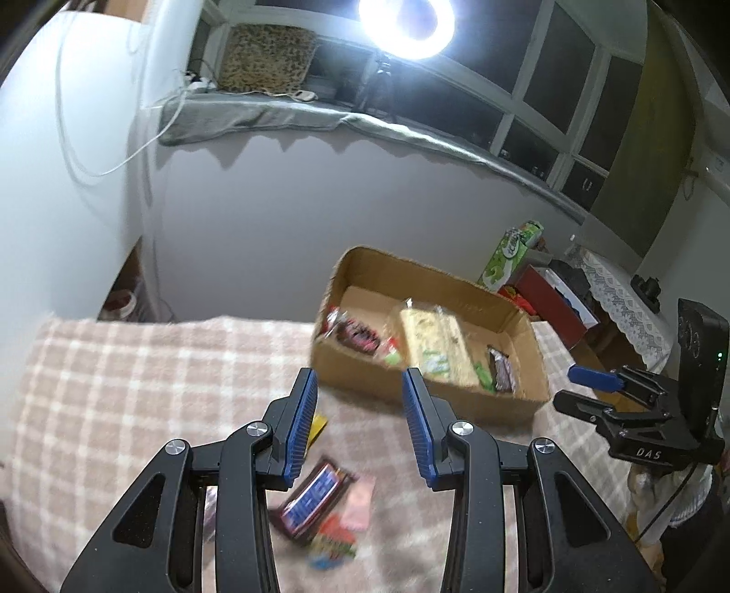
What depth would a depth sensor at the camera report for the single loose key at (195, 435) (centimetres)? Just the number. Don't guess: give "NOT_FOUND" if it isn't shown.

NOT_FOUND

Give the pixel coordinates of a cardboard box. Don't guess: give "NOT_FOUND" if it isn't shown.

(356, 365)

